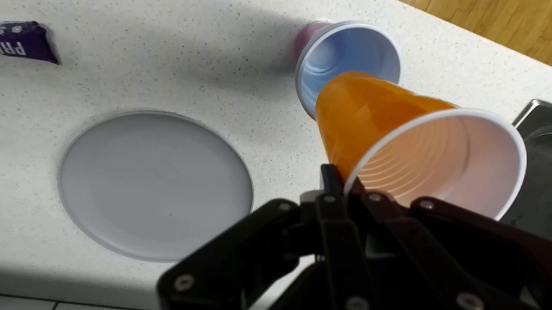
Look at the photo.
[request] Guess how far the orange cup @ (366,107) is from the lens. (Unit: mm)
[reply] about 167 millimetres
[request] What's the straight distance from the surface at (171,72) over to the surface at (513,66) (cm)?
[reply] about 44.2 centimetres
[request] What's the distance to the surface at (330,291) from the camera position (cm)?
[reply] about 7.5 centimetres
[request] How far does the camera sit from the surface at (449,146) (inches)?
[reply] about 7.7 inches
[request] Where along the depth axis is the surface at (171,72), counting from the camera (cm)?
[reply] about 38.4 centimetres
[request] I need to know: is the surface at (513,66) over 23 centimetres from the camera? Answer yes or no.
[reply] yes
